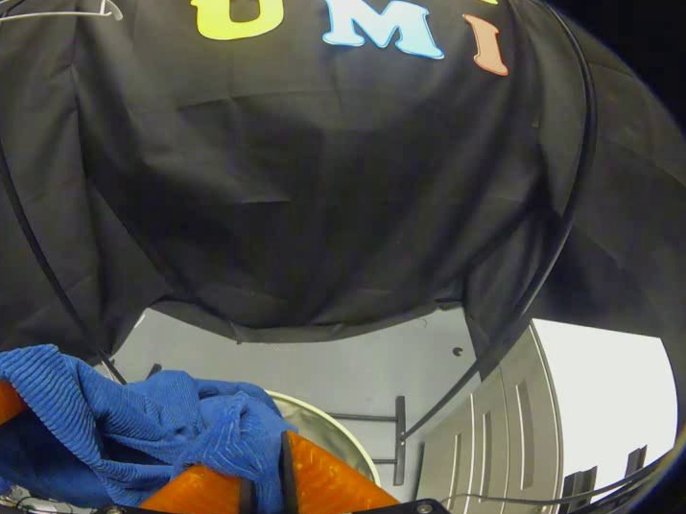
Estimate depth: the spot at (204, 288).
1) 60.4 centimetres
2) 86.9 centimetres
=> 2
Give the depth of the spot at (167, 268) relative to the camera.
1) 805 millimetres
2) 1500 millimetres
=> 1
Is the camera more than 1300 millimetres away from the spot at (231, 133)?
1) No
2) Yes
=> 1
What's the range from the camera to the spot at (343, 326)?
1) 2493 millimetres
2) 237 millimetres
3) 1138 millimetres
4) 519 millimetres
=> 3
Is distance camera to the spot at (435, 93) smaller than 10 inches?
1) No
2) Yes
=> 1
